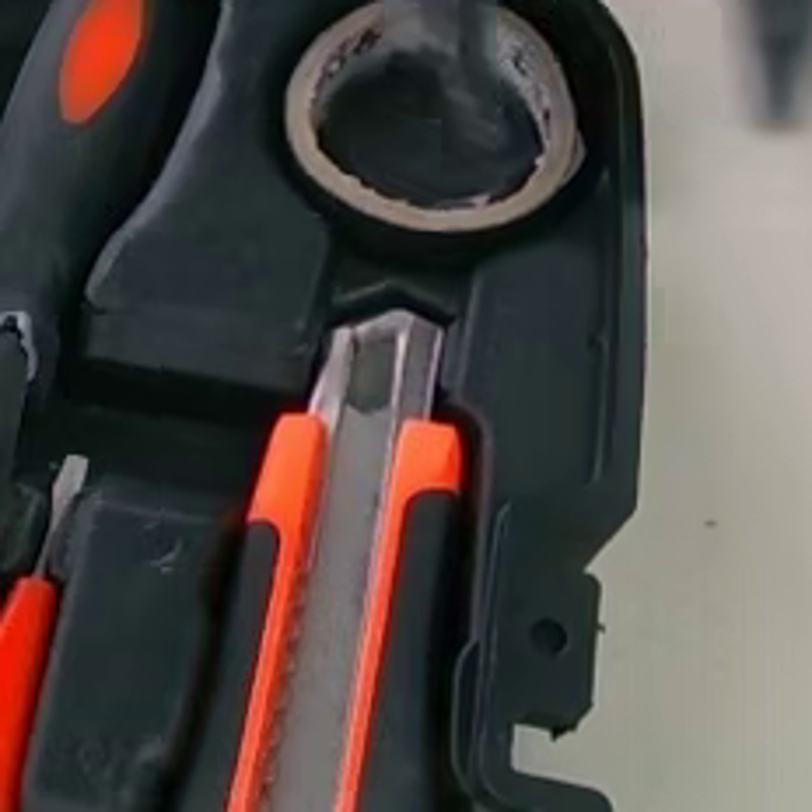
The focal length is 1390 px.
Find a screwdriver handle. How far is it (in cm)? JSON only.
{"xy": [85, 127], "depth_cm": 21.8}
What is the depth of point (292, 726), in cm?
17.4
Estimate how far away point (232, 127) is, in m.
0.22
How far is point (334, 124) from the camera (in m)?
0.23
